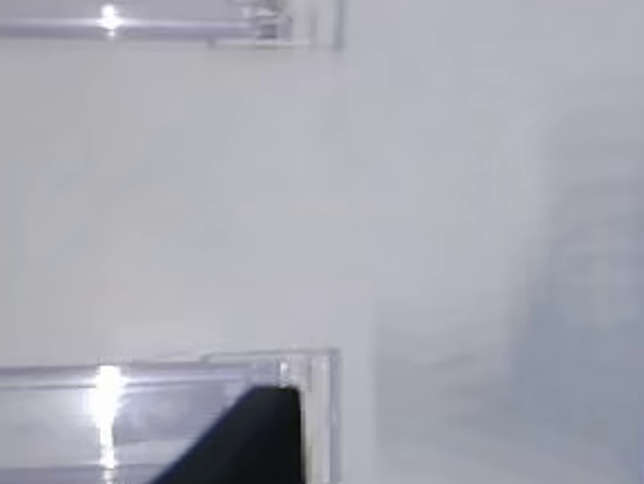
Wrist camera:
(1) How much distance separates the camera from pixel (54,208)?
Solution: About 323 millimetres
(2) what is distance of pixel (313,340) to the camera
Solution: About 316 millimetres
(3) In this picture, how far from the camera is pixel (451,444)?
Solution: About 312 millimetres
(4) How far away does pixel (622,132) sit from the point where this was shot?
Solution: About 310 millimetres
